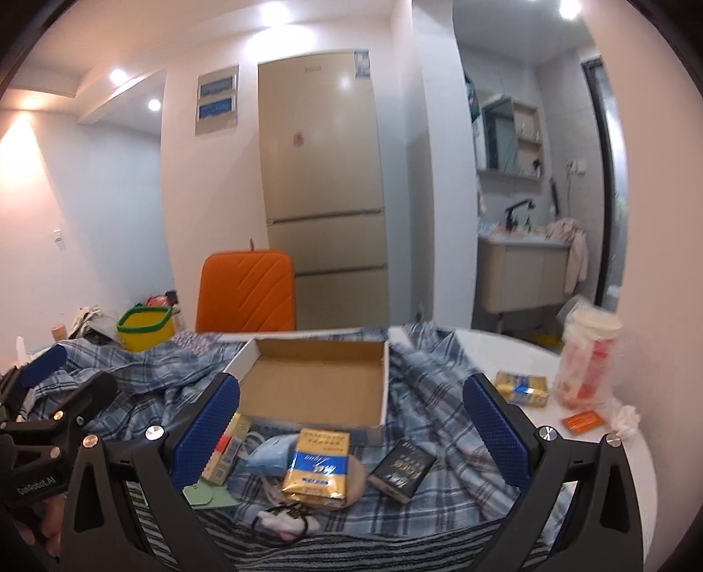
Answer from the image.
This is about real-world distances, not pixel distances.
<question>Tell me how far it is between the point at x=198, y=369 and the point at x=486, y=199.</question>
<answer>1.84 meters</answer>
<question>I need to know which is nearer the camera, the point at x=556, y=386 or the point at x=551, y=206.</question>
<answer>the point at x=556, y=386</answer>
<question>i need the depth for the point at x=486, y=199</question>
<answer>1.58 meters</answer>
